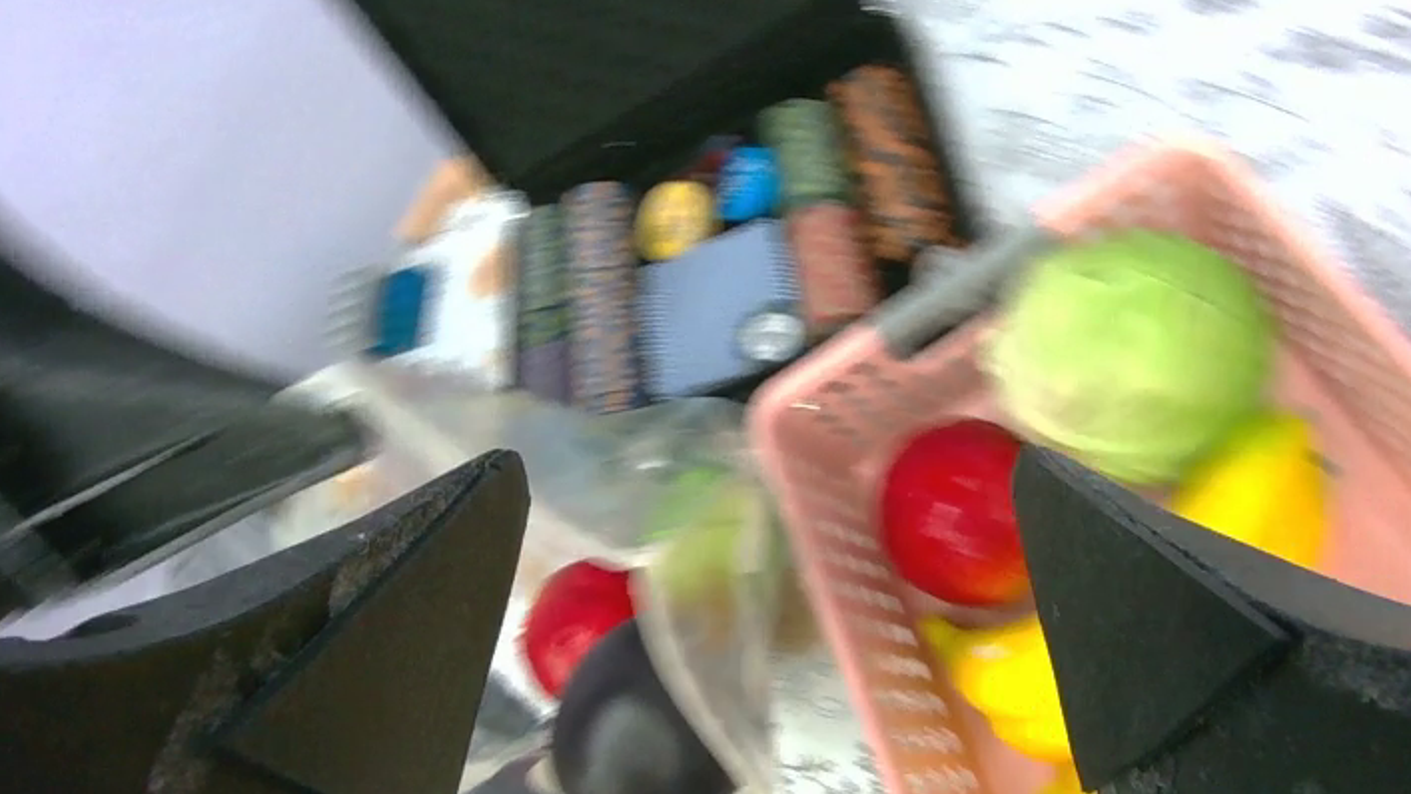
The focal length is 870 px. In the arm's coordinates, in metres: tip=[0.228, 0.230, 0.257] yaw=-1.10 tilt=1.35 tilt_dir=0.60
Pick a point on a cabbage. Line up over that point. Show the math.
Cabbage: at (1126, 344)
Spot straight below the gripper: (1094, 639)
Offset right in the image ≈ 0.044 m
Offset up in the image ≈ 0.081 m
Image right, in the arm's axes = (cos(yaw), sin(yaw)) = (cos(-1.10), sin(-1.10)) = (0.454, -0.891)
Image up, in the arm's axes = (-sin(yaw), cos(yaw)) = (0.891, 0.454)
Move = offset right × image right + offset up × image up = 0.044 × (0.454, -0.891) + 0.081 × (0.891, 0.454) = (0.092, -0.002) m
Goal = tip + move = (0.228, 0.230) + (0.092, -0.002) = (0.320, 0.228) m
Distance to move = √(0.092² + (-0.002)²) = 0.092 m
Already lined up (within 0.02 m)? 0.092 ≥ 0.02, so no
